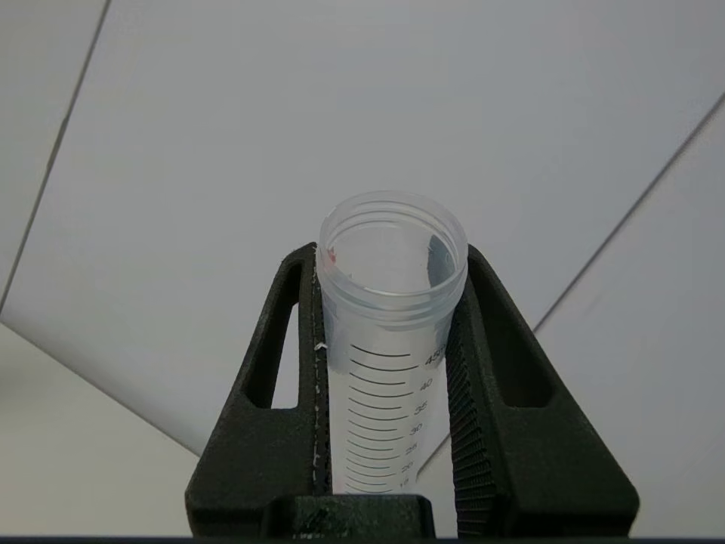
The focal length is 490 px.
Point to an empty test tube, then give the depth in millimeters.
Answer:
(390,318), 138 millimeters

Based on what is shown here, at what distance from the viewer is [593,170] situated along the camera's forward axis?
32.9cm

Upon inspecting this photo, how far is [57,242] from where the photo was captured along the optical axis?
412mm

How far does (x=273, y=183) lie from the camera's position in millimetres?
368

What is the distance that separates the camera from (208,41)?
1.146ft

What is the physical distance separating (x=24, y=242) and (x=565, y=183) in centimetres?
44.1

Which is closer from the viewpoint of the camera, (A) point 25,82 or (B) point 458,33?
(B) point 458,33

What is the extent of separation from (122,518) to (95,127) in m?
0.296

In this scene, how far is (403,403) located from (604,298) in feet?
0.792

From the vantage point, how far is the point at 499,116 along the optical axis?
33.0cm

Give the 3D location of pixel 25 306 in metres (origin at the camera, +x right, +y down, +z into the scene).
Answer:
(-0.309, 0.031, 0.434)

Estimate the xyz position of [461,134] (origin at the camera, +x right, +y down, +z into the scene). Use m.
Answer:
(0.067, -0.093, 0.337)

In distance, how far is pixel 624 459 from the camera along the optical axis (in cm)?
37.7

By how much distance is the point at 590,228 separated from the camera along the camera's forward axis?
0.339 m

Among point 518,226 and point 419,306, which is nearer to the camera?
point 419,306

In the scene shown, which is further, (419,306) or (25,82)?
(25,82)

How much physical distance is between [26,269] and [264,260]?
8.92 inches

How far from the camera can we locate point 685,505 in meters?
0.380
